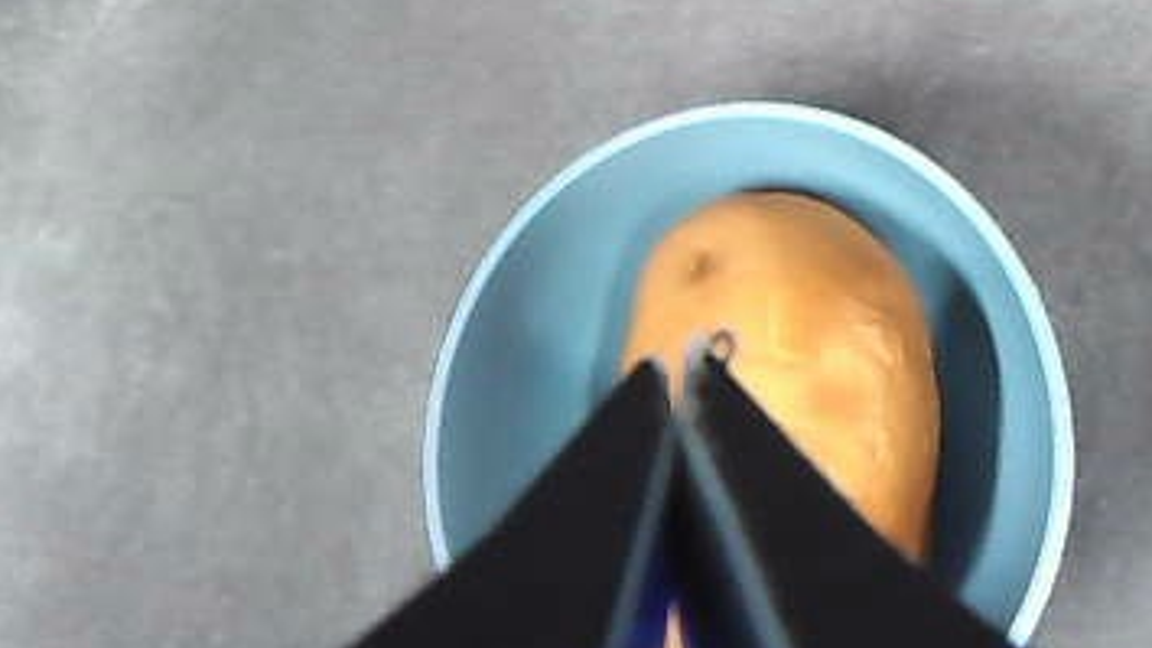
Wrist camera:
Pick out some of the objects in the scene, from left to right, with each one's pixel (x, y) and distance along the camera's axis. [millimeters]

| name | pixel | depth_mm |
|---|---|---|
| blue bowl | [532, 343] | 299 |
| orange potato | [828, 327] | 255 |

